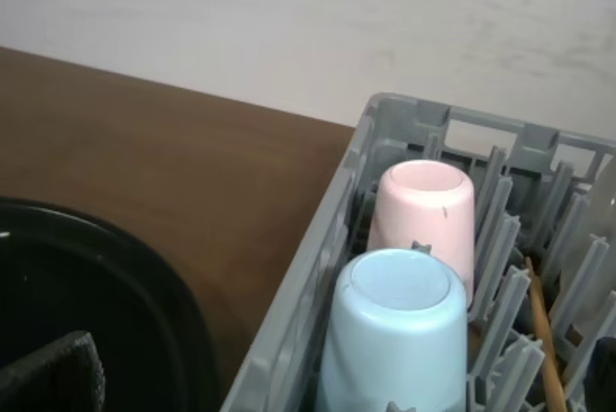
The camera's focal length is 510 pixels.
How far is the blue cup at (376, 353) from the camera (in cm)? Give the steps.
Real span ≈ 6.5 cm
Edge pixels: (322, 353), (466, 353)
Span in pixels = 466 - 322 = 144 px
Depth = focal length × real span / span in pixels = 510 × 6.5 / 144 = 23.0 cm
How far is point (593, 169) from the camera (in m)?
0.450
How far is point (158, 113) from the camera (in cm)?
59.6
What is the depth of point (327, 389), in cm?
23.5
